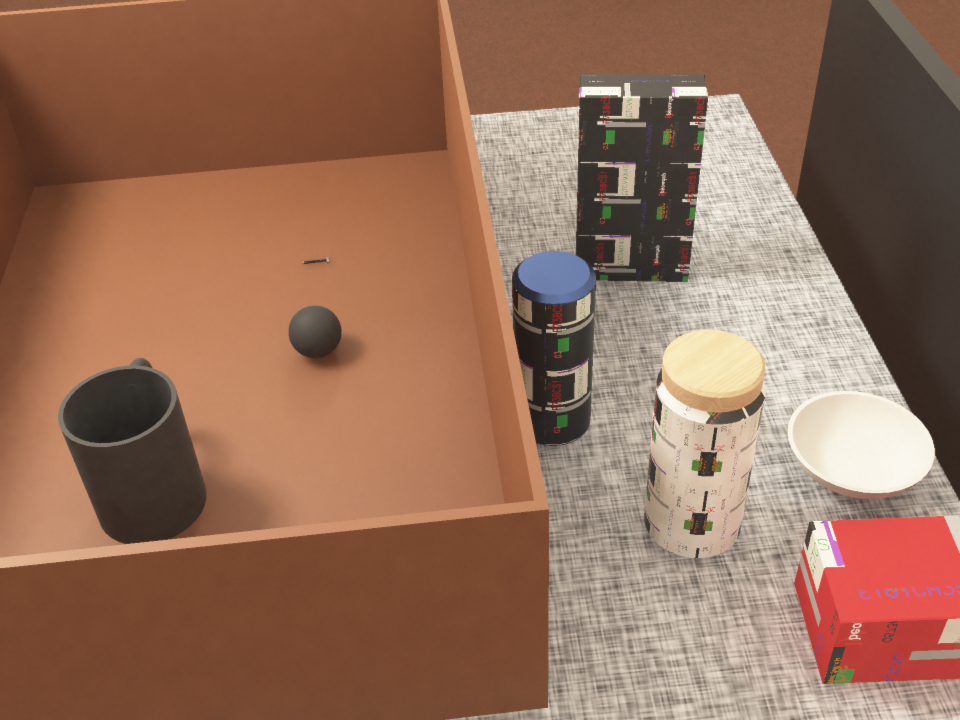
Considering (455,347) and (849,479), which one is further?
(455,347)

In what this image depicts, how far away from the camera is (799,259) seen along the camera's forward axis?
36.12 inches

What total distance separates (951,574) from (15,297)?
73.0 centimetres

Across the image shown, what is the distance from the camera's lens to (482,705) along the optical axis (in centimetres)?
61.3

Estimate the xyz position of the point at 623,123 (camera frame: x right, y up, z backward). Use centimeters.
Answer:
(10.4, 17.2, -80.8)

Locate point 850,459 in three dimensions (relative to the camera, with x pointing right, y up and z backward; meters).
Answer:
(0.249, -0.067, -0.746)

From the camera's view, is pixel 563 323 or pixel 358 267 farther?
pixel 358 267

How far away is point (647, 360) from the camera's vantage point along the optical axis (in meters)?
0.83

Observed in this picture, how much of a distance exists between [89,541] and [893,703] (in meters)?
0.50

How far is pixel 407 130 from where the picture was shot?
1042 millimetres

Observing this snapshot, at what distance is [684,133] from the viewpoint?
2.656 ft

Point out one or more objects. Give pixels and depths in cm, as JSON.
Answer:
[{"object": "bowl", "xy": [860, 444], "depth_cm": 75.6}, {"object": "ball", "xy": [314, 331], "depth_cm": 81.7}]

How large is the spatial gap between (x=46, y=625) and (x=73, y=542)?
0.665 feet

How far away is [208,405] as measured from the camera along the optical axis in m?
0.81

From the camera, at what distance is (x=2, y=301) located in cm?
91.1

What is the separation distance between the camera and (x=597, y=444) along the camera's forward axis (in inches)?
30.33

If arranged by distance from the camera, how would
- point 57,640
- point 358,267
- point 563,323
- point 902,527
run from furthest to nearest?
point 358,267
point 563,323
point 902,527
point 57,640

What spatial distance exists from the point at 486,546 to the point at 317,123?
61.0 centimetres
